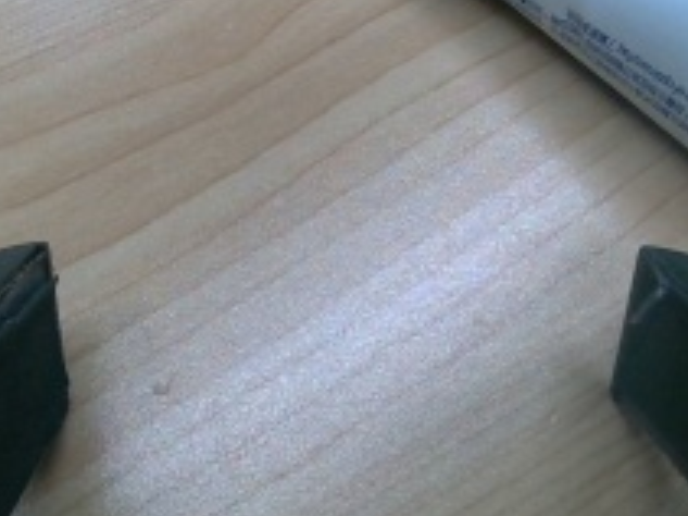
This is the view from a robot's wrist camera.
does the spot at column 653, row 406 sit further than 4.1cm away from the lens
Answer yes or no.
Yes.
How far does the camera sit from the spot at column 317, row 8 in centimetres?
14cm.
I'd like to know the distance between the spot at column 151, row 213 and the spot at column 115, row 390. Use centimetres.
3cm.
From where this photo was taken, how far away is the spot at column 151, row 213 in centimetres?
12cm.
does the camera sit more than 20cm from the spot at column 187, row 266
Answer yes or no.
No.
